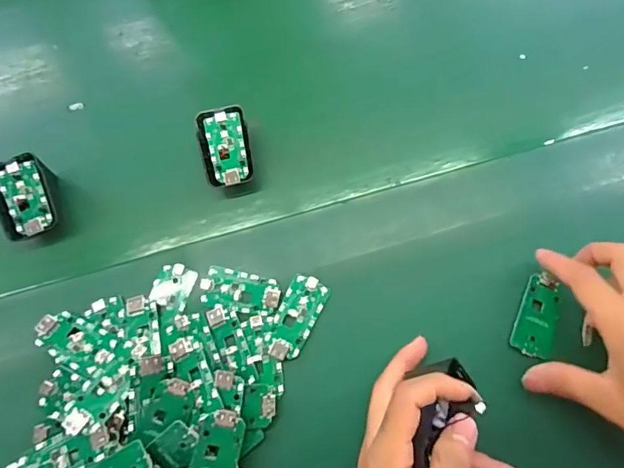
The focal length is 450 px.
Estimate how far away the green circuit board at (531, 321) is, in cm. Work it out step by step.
Opposite edges: (543, 271), (528, 358)
True size ≈ 6.9 cm
Size in pixels = √((543 - 528)² + (358 - 271)²) = 88 px
Distance = focal length · true size / size in pixels = 450 · 6.9 / 88 = 35.3 cm
